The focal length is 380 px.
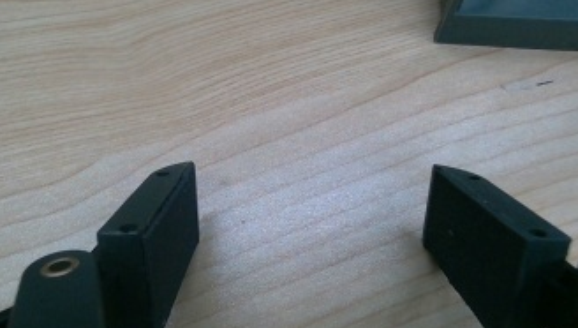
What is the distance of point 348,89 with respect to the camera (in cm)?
13.6

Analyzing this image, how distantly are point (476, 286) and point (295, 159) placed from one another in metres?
0.064

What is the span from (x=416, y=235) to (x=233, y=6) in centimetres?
11.4

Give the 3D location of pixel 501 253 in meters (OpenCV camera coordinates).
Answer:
(0.036, 0.015, 0.066)

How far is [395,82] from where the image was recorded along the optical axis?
0.139 m

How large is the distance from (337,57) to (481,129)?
5.6 centimetres

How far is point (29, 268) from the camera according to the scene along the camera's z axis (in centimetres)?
6.1

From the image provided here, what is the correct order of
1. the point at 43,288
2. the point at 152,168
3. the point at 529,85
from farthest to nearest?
the point at 529,85
the point at 152,168
the point at 43,288

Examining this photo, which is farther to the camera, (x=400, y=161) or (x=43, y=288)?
(x=400, y=161)

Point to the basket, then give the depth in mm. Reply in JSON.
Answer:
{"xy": [547, 0], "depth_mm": 140}

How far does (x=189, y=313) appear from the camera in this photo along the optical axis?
97 millimetres

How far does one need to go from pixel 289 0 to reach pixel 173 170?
0.336 feet

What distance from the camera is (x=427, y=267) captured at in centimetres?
10.6

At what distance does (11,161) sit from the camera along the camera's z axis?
0.385 ft

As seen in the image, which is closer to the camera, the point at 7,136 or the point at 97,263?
the point at 97,263

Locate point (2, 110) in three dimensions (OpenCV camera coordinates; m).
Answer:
(-0.098, -0.018, 0.127)

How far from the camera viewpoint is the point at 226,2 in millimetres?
157

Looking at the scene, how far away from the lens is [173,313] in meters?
0.097
